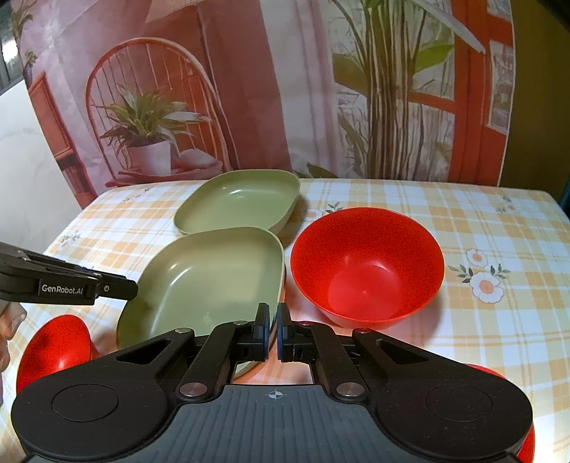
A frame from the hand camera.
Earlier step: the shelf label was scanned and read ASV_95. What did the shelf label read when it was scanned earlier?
It read ASV_95.
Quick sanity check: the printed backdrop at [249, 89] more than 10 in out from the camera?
Yes.
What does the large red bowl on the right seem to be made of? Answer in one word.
Plastic
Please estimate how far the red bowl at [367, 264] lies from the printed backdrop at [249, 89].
13.8 in.
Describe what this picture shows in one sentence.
A black two-fingered gripper reaches over a table with a checked, flowered cloth that holds several red and green bowls, with a scene of plants and a chair behind it.
